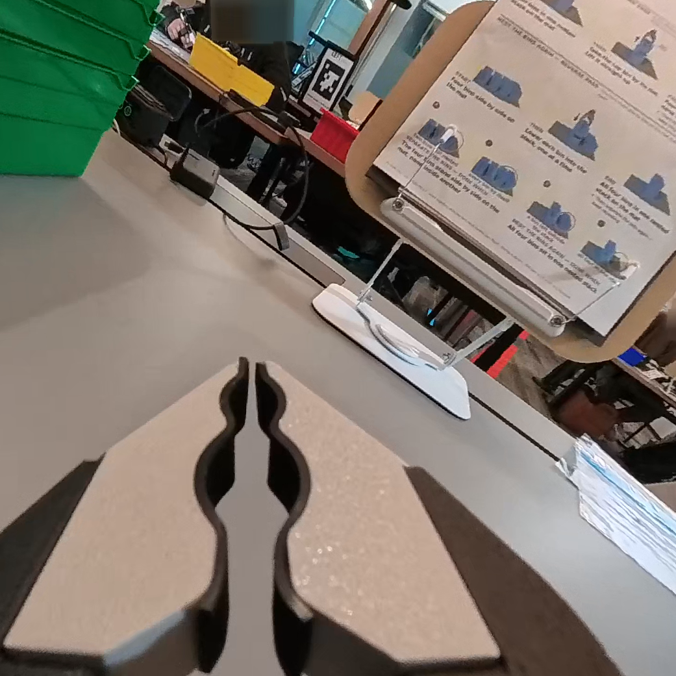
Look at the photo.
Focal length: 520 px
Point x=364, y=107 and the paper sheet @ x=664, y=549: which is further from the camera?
Point x=364, y=107.
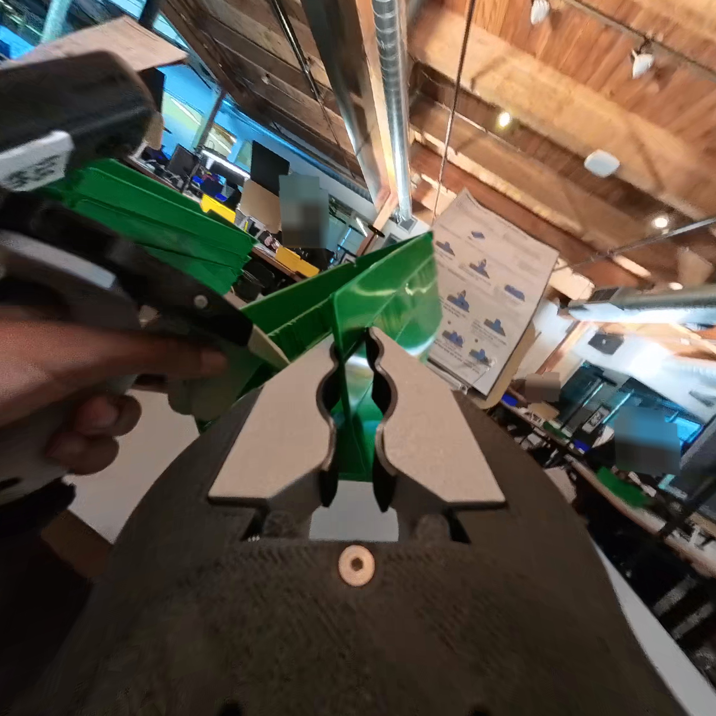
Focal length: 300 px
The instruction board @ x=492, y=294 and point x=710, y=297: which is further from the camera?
Point x=710, y=297.
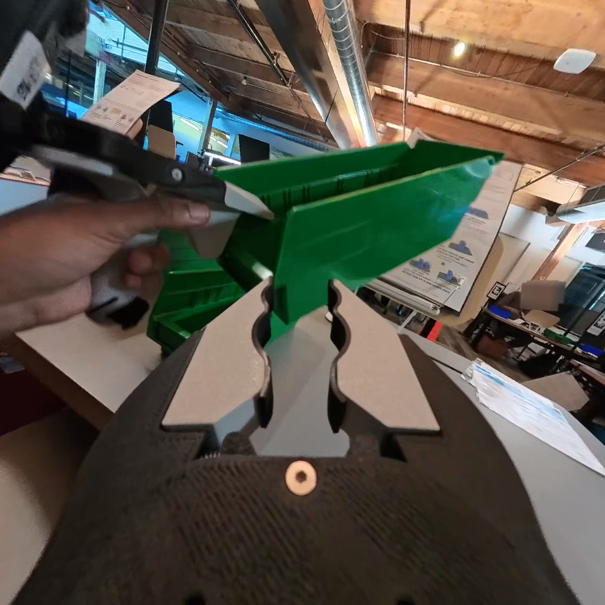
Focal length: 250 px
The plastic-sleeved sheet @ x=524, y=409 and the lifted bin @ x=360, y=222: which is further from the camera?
The plastic-sleeved sheet.
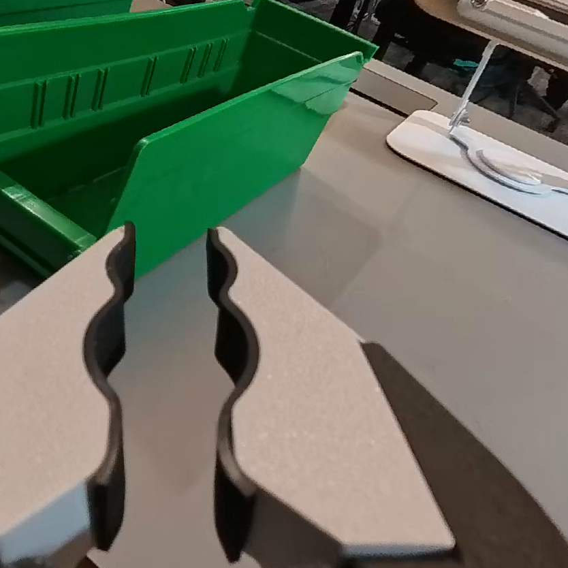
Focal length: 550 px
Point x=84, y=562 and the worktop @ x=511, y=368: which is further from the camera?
The worktop @ x=511, y=368.
